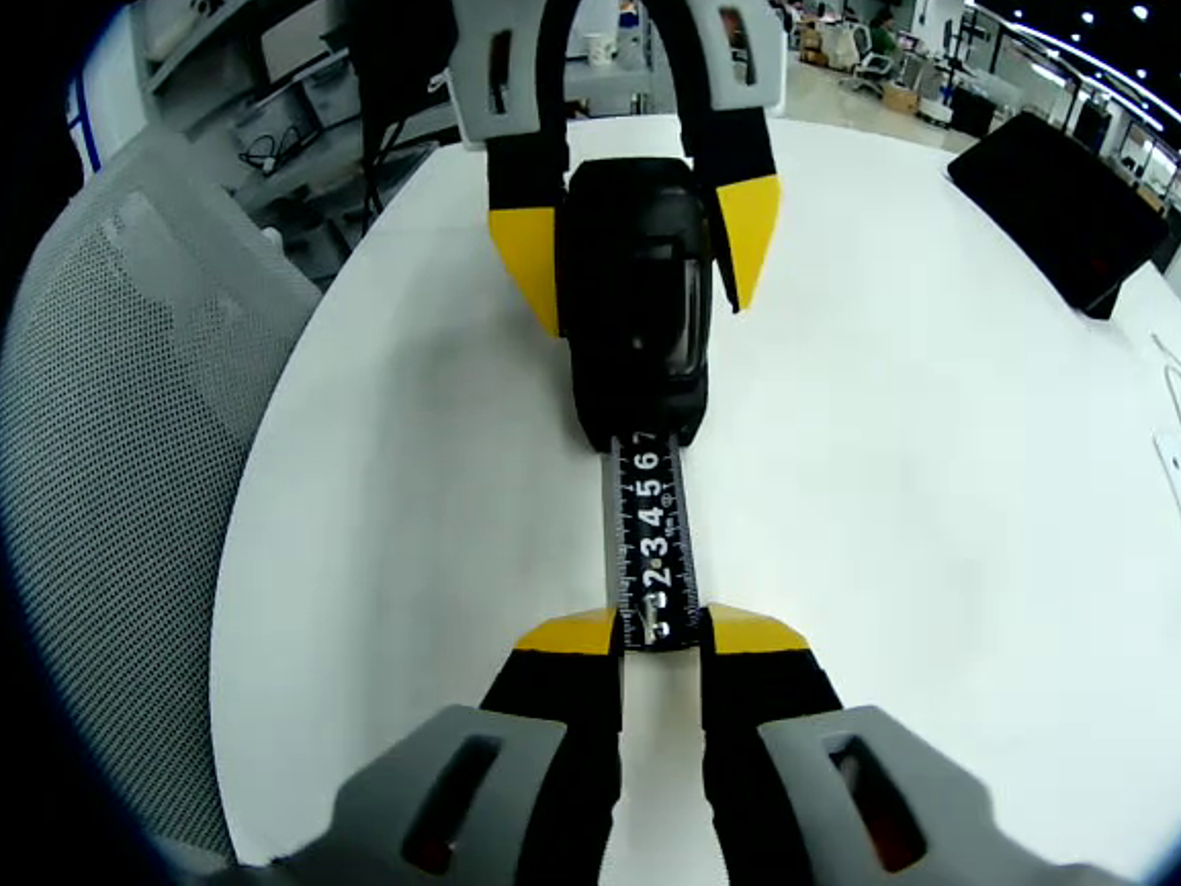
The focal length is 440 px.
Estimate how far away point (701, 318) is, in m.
0.121
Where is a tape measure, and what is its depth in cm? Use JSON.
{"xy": [653, 537], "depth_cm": 12.9}
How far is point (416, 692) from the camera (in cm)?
10.4
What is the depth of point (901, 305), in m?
0.207
